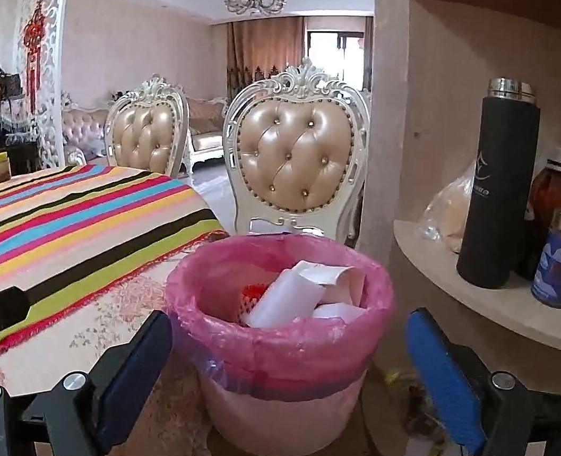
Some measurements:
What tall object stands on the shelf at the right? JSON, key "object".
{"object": "black flask"}

Tell me the depth offset from the spot at pixel [528, 396] to the black flask at [496, 186]. Reply in plain English.
Subtracting the depth of the spot at pixel [528, 396] from that of the black flask at [496, 186] gives 209 millimeters.

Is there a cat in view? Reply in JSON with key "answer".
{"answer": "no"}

Distance from the black flask at [496, 186] to the corner shelf at [517, 308]? Reply in plain English.
Between the corner shelf at [517, 308] and the black flask at [496, 186], the distance is 126 millimeters.

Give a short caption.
Lined trash bin in a dining room

